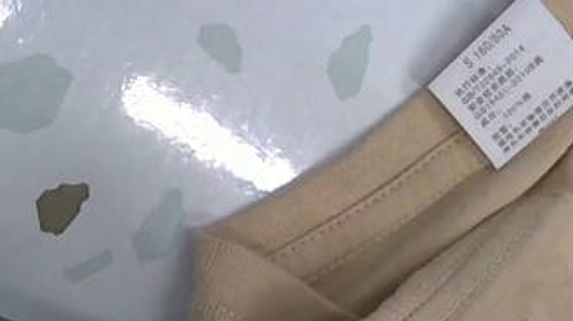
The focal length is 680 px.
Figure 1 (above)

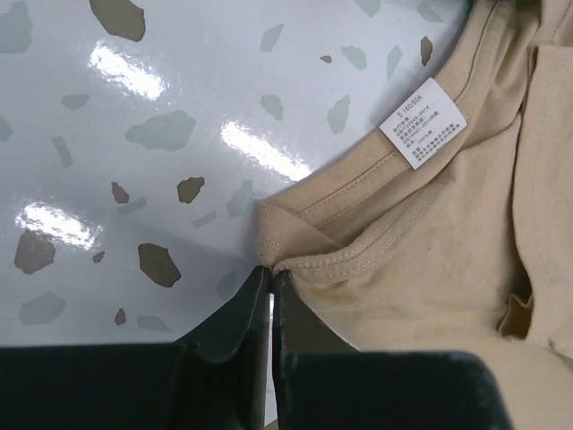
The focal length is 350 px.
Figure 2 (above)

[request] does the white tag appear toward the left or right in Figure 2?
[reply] right
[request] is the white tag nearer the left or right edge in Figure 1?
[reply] right
